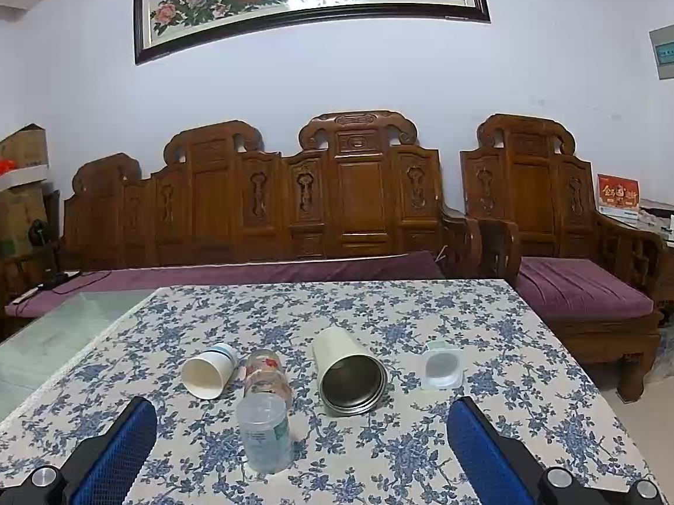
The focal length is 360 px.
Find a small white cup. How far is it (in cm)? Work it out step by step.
Pixel: (204, 372)
Opposite edges: (191, 357), (228, 381)
Size in pixels = sqrt((228 - 191)^2 + (381 - 357)^2) = 44 px
True size: about 6.6 cm
Depth = focal length * true size / size in pixels = 360 * 6.6 / 44 = 54.0 cm
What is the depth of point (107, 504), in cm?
7.3
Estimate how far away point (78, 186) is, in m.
1.775
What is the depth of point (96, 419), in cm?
47.4
